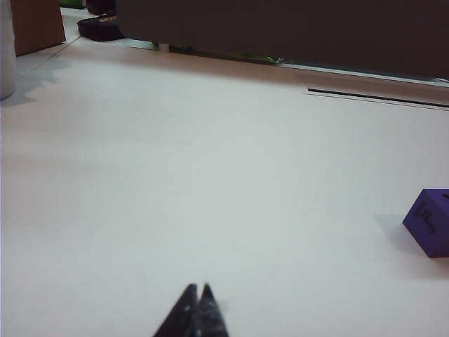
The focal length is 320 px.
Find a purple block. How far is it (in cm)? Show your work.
Position in the image: (430, 222)
Endpoints: (425, 189), (425, 253)
Size in pixels = 253 - 189 = 64 px
Actual size ≈ 6.7 cm
Distance = focal length · actual size / size in pixels = 320 · 6.7 / 64 = 33.5 cm
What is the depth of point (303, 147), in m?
0.476
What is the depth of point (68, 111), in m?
0.477
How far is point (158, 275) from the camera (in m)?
0.273
